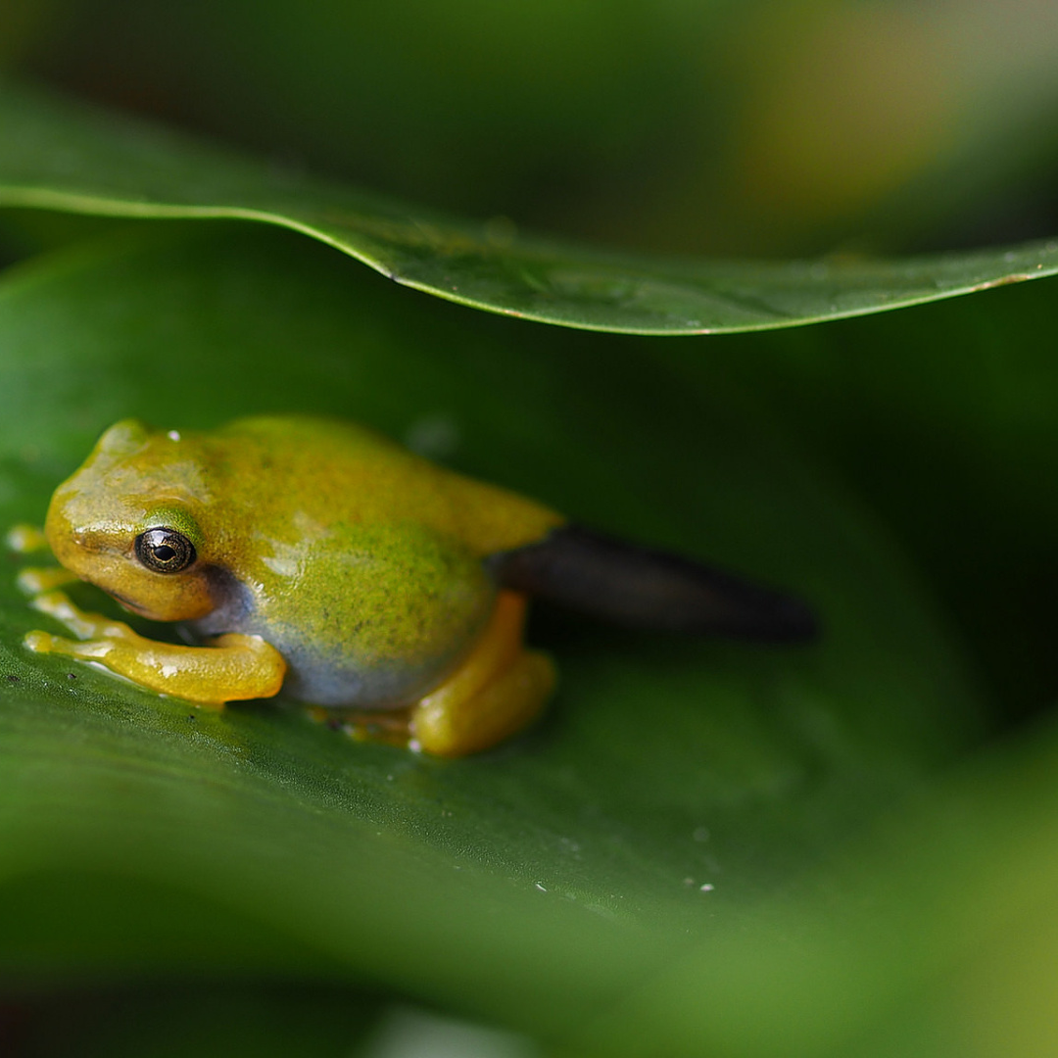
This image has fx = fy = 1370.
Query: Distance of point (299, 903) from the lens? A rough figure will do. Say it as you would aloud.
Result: One inch.
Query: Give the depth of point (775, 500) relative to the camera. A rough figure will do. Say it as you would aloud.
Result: Two inches.
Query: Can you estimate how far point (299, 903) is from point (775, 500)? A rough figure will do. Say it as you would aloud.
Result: One inch.
